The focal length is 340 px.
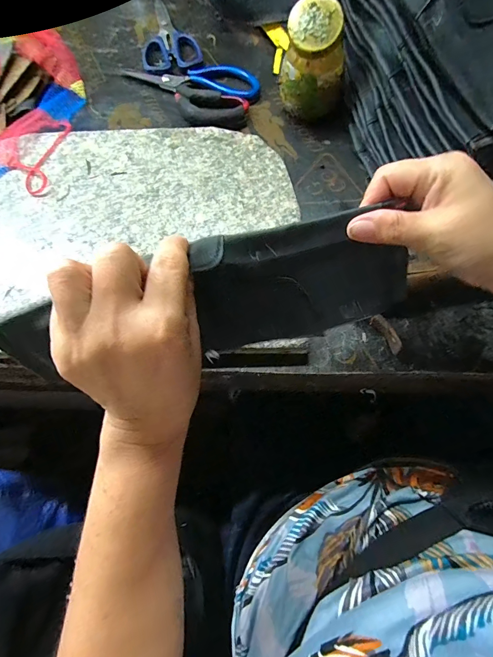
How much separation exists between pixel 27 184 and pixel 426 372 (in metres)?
0.456

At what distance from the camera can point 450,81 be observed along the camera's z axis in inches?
11.00

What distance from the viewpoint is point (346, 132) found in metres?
0.404

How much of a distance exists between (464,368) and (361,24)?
1.207 feet

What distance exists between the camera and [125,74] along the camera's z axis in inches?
18.86

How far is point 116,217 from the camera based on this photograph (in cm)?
36.5

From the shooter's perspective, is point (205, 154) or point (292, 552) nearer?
point (292, 552)

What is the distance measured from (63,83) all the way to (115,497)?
1.665ft

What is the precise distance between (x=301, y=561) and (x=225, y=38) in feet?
2.159

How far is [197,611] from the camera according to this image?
14.83 inches

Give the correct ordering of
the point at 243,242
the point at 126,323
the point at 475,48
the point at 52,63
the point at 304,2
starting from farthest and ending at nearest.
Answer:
the point at 52,63 → the point at 304,2 → the point at 475,48 → the point at 243,242 → the point at 126,323

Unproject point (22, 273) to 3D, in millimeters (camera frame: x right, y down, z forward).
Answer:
(-219, -54, 350)

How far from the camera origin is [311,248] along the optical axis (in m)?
0.236

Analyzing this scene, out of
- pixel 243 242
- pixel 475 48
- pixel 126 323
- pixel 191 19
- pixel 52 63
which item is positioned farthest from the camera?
pixel 191 19

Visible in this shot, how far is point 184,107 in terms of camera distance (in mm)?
427

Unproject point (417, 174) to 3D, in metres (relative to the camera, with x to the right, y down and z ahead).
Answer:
(0.107, -0.096, 0.208)

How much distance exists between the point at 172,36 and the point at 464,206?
0.511 metres

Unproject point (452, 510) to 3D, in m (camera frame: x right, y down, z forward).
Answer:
(0.184, 0.162, 0.296)

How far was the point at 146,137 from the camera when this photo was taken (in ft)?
1.328

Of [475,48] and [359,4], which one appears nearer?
[475,48]

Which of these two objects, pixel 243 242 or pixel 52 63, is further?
pixel 52 63

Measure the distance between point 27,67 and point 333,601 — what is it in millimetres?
657

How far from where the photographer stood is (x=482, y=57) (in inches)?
10.67
